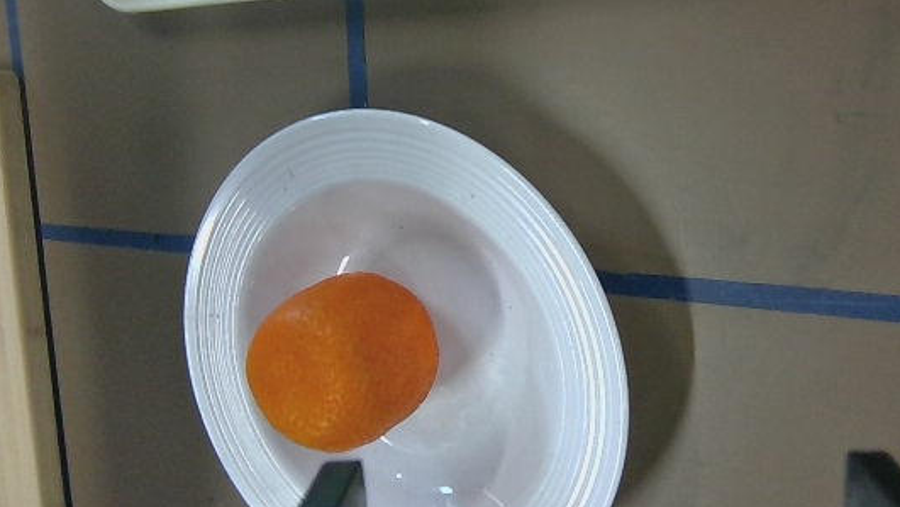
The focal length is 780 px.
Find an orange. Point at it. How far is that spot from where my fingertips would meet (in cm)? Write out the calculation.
Where the fingertips would meet: at (602, 477), depth: about 16.0 cm
Orange: at (341, 362), depth: about 30.3 cm
Ahead = object depth - fingertip depth = 30.3 - 16.0 = 14.3 cm
Right of the fingertips: about -9.1 cm
Down from the fingertips: about 0.9 cm
Straight-line distance = sqrt(ahead^2 + right^2 + down^2) = sqrt(14.3^2 + (-9.1)^2 + 0.9^2) = 17.0 cm
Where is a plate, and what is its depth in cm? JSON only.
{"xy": [492, 485], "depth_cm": 34.7}
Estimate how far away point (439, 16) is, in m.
0.336
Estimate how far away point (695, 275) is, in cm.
30.8
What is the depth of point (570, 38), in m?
0.314
